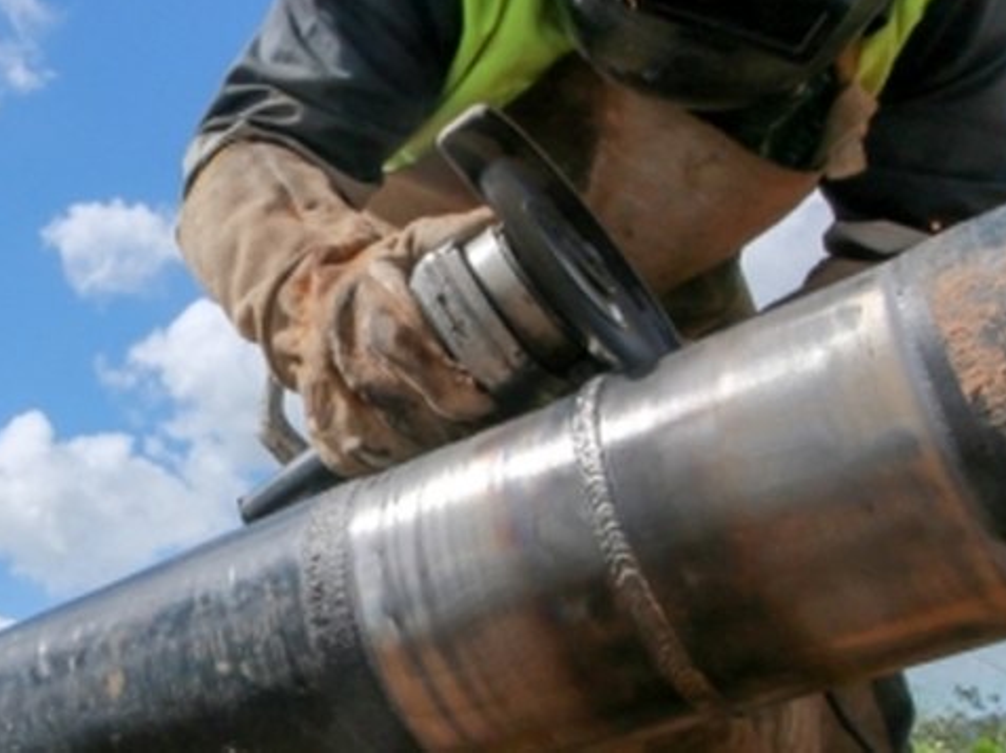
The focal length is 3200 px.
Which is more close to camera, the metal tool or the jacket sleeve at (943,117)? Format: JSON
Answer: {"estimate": "metal tool"}
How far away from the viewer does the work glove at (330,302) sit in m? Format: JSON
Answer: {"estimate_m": 2.00}
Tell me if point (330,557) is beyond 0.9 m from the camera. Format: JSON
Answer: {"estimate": true}
